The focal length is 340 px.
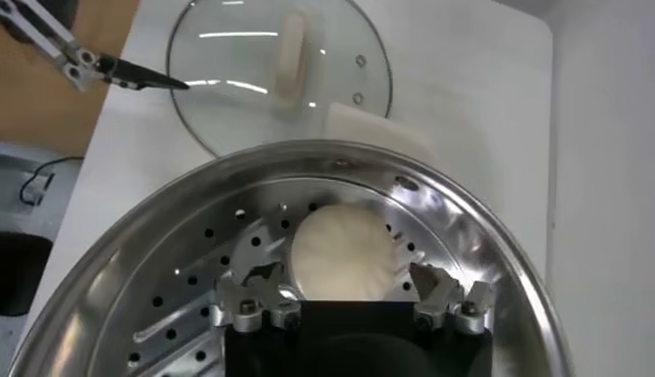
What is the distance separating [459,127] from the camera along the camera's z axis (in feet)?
1.59

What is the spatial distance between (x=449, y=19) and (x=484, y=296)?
1.611 ft

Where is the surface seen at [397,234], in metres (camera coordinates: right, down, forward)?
(0.052, 0.032, 0.265)

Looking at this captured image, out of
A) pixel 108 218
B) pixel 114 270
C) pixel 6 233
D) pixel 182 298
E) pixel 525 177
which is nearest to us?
pixel 114 270

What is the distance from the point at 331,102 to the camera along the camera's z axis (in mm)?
445

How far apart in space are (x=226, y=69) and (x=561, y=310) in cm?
53.5

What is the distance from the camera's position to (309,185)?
257 mm

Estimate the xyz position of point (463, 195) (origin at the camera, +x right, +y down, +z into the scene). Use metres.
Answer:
(0.096, 0.002, 0.246)

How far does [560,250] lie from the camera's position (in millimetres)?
469

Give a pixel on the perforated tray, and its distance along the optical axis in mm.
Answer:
(175,296), 240 mm

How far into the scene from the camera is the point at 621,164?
0.41 metres

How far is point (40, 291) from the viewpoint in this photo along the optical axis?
0.34m

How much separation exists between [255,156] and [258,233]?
0.06 metres

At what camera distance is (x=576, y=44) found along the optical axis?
51.2 centimetres

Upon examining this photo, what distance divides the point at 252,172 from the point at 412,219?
127 mm

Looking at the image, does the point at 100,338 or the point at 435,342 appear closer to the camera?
the point at 435,342

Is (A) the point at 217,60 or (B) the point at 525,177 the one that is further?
(B) the point at 525,177

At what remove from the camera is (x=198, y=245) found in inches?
9.60
